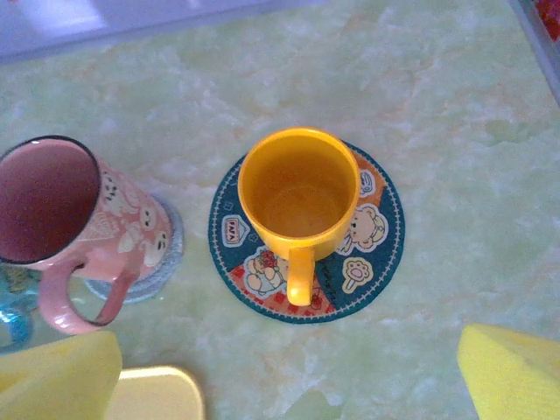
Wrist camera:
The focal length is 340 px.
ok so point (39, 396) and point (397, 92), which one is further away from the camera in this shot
point (397, 92)

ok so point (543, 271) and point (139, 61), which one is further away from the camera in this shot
point (139, 61)

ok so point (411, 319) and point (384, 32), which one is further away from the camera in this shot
point (384, 32)

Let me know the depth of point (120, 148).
366 millimeters

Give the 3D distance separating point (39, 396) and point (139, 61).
416 millimeters

